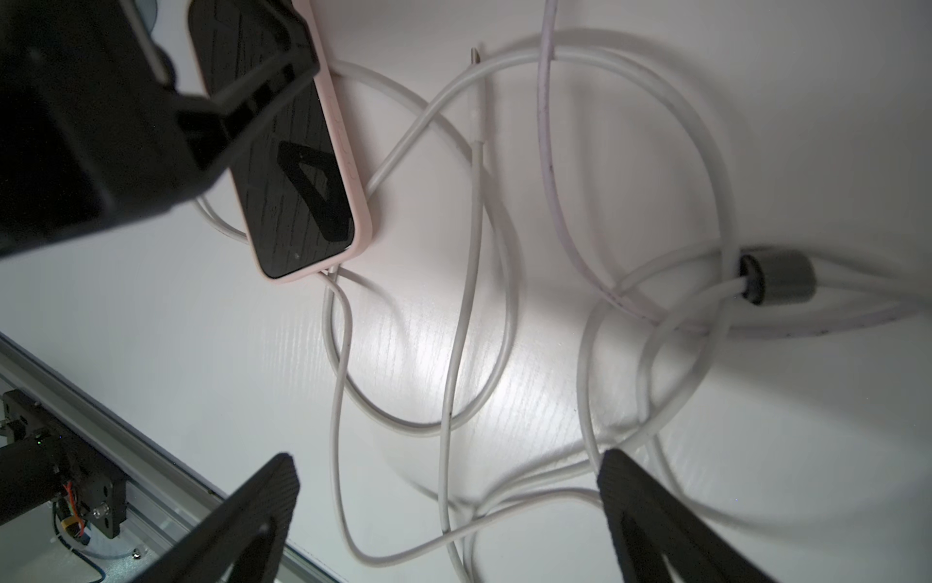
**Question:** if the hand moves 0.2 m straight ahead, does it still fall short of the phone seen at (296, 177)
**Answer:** nope

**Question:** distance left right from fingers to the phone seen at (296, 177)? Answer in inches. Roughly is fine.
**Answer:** 3 left

